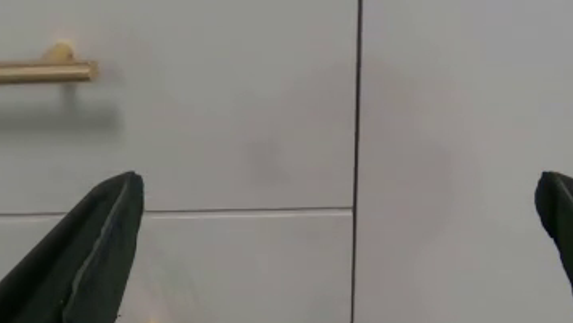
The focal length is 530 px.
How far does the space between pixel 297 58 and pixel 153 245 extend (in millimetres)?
164

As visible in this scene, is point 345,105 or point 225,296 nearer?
point 345,105

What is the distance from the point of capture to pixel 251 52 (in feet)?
0.892

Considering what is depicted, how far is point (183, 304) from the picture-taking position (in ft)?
1.273

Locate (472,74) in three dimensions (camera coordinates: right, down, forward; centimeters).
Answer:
(9.9, -4.6, 27.9)

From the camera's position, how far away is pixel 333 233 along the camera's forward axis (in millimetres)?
347

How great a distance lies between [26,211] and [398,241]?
24.3 centimetres

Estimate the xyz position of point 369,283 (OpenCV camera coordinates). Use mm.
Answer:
(61, 90, 378)

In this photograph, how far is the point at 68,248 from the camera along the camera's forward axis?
97mm

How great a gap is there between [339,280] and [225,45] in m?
0.191

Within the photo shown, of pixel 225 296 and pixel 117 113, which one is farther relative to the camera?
pixel 225 296

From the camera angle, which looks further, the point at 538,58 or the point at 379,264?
the point at 379,264

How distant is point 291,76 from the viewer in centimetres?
27.9

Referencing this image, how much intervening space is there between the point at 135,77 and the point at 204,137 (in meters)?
0.049

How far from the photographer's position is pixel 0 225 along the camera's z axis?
338 millimetres

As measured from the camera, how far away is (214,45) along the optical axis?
271 millimetres

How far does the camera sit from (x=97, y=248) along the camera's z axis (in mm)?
99

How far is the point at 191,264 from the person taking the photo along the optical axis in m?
0.362

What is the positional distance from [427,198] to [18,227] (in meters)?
0.265

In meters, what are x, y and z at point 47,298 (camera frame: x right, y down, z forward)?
(-0.039, 0.022, 0.085)

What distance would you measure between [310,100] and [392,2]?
6.6cm
